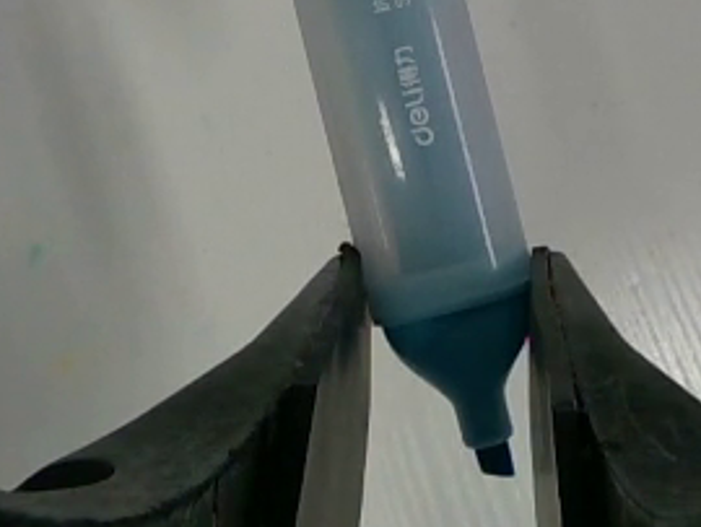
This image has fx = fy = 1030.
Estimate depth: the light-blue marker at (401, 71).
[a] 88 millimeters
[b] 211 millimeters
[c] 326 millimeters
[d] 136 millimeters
d

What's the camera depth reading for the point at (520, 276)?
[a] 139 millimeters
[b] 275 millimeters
a

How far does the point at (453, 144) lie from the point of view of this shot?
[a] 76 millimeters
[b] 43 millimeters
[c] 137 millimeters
c

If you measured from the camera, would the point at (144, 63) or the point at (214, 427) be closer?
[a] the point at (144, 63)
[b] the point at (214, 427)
b

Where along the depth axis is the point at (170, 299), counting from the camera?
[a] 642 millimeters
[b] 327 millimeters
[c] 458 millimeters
b

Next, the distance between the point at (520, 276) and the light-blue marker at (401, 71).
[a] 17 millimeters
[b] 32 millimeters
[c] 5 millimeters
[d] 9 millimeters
b

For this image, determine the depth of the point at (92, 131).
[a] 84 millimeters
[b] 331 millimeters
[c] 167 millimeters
b

